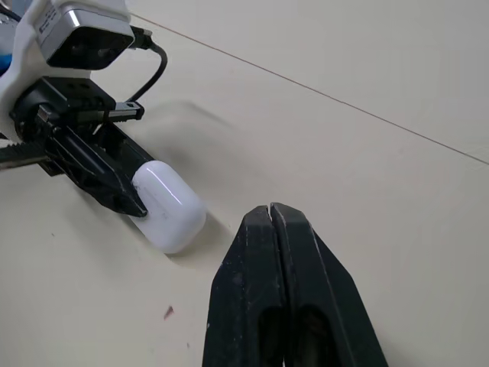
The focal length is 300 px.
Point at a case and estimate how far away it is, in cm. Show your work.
Location: (170, 205)
Opposite edges: (134, 175), (193, 239)
Size in the image = sqrt((193 - 134)^2 + (239 - 175)^2) = 87 px
Physical size: about 5.2 cm
Depth = focal length * physical size / size in the image = 300 * 5.2 / 87 = 17.9 cm
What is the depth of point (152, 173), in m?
0.18
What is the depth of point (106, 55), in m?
0.18
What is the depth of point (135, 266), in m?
0.19
